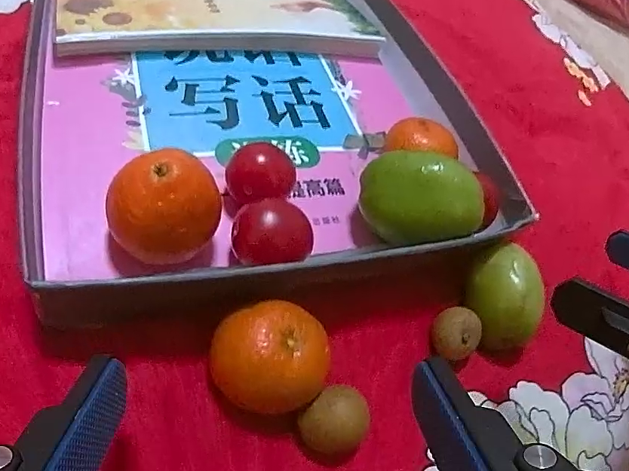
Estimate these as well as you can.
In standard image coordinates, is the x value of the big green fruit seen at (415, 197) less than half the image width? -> No.
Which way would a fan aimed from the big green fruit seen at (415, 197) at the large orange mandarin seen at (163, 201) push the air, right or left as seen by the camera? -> Left.
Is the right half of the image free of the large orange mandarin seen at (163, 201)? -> Yes.
